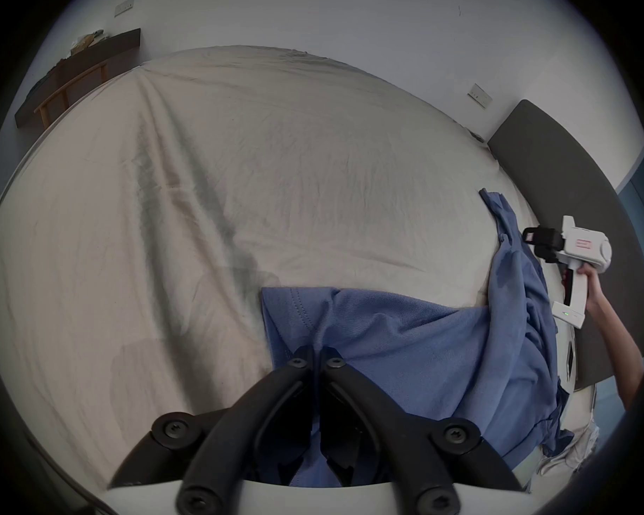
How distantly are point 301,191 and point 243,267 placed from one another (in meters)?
0.08

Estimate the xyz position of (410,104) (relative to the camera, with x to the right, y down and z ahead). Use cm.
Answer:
(32.3, -56.0, 54.4)

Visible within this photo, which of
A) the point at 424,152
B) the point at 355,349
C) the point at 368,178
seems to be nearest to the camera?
the point at 355,349

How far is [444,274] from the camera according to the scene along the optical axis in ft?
0.55

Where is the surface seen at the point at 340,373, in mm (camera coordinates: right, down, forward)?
(8, 49, 76)

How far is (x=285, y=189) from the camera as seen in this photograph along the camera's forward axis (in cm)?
15.4

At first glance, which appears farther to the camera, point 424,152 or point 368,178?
point 424,152

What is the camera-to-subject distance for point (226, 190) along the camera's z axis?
13.7cm

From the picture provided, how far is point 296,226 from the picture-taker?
140mm

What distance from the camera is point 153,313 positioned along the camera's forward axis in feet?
0.27

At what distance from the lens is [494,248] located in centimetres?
23.4

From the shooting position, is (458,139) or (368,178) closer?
(368,178)

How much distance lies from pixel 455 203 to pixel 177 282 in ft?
1.08

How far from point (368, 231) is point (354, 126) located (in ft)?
0.67

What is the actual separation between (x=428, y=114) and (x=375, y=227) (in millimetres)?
762

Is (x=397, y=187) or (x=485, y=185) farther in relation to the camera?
(x=485, y=185)

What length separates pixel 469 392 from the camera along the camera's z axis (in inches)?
4.81

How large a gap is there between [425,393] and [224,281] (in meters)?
0.16

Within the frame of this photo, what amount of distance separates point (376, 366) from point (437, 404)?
0.07m

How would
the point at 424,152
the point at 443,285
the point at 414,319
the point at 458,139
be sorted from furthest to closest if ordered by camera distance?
the point at 458,139 → the point at 424,152 → the point at 443,285 → the point at 414,319

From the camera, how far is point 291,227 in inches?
5.45

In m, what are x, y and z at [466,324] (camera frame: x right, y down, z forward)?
(0.141, 0.065, 0.155)

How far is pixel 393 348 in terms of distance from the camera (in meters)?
0.12
